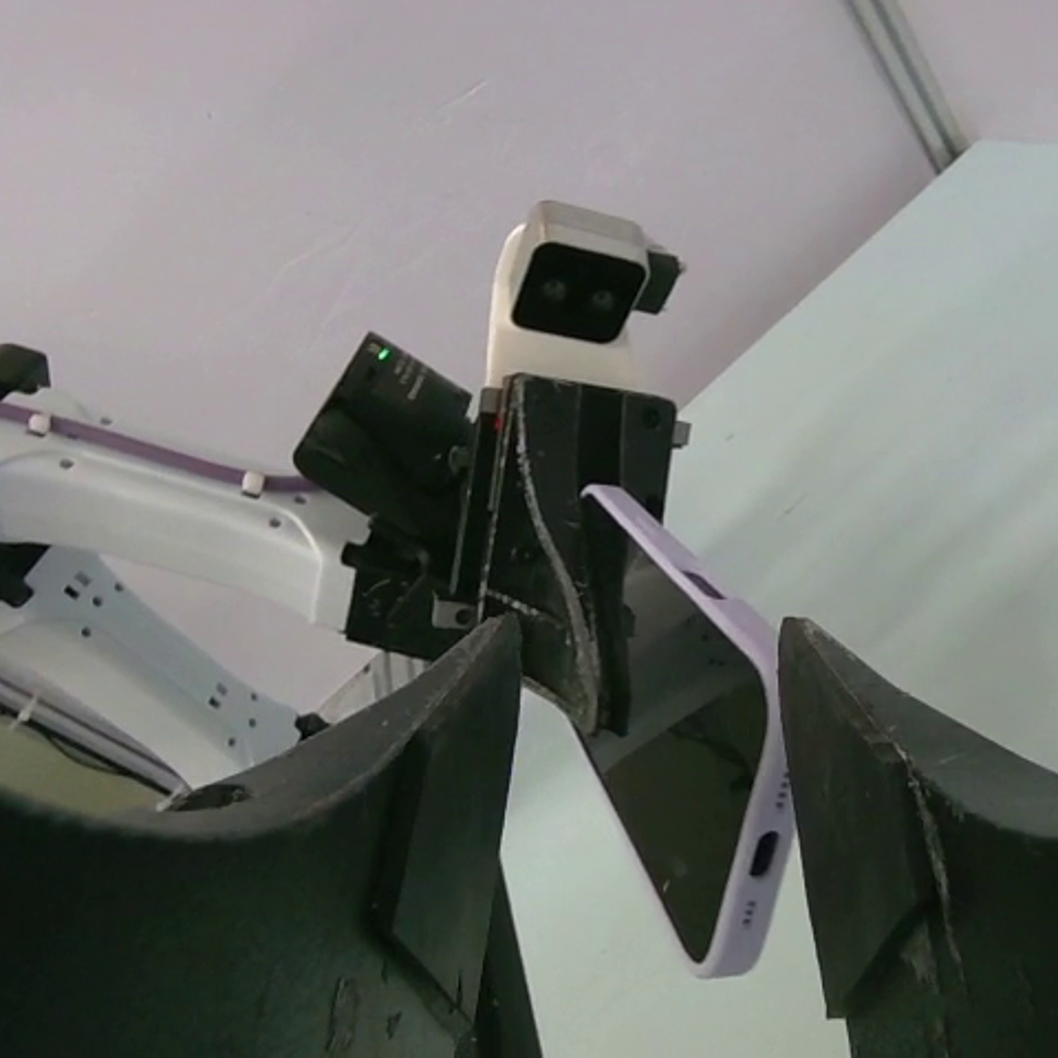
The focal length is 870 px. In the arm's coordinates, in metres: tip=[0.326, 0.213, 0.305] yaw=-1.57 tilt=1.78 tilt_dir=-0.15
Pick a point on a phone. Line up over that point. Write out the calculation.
Phone: pixel (697, 776)
Spot straight below the gripper: (764, 751)
Offset right in the image ≈ -0.023 m
Offset up in the image ≈ 0.011 m, after correcting for the viewing angle (in raw pixels, the point is below the landing spot)
Image right, in the arm's axes = (cos(yaw), sin(yaw)) = (cos(-1.57), sin(-1.57)) = (0.001, -1.000)
Image up, in the arm's axes = (-sin(yaw), cos(yaw)) = (1.000, 0.001)
Move = offset right × image right + offset up × image up = -0.023 × (0.001, -1.000) + 0.011 × (1.000, 0.001) = (0.011, 0.023) m
New position = tip + move = (0.326, 0.213) + (0.011, 0.023) = (0.337, 0.236) m
Distance to move = √(0.011² + 0.023²) = 0.025 m
Lined up already (within 0.02 m)? 0.025 ≥ 0.02, so no
